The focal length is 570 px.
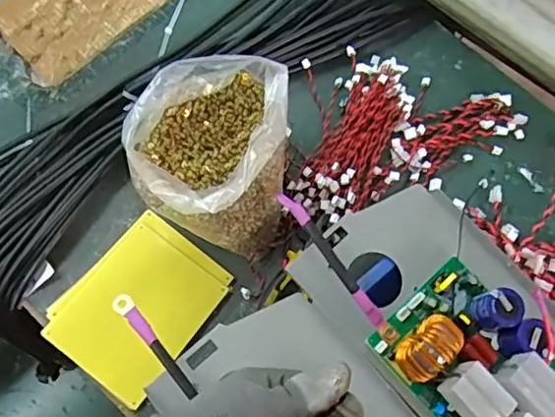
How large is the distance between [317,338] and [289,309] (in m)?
0.038

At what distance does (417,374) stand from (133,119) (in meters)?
0.333

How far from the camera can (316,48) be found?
2.328ft

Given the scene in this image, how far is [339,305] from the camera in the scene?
54.0cm

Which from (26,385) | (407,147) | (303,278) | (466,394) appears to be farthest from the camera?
(26,385)

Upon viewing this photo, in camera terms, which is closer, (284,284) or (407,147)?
(284,284)

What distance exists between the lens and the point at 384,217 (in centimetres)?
56.9

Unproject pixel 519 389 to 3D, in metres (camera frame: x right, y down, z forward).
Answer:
(0.191, 0.143, 0.452)

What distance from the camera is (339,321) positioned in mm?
537

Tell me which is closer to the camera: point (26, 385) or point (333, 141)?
point (333, 141)

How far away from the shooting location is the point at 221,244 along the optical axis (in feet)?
1.967

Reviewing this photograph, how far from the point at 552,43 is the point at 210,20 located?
405 millimetres

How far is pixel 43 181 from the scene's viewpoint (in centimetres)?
62.6

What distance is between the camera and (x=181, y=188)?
20.57 inches

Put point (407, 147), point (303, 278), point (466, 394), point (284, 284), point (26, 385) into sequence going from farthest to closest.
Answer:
point (26, 385)
point (407, 147)
point (284, 284)
point (303, 278)
point (466, 394)

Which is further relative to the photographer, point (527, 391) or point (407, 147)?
point (407, 147)

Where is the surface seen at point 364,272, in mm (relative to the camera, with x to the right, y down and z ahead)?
(85, 63, 559)

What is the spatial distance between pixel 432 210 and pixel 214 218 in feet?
0.701

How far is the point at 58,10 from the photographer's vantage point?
705mm

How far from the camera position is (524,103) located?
2.323 ft

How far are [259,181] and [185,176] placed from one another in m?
0.072

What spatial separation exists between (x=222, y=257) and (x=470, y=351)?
272 millimetres

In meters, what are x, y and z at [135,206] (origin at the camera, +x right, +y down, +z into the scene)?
(-0.161, -0.003, 0.648)
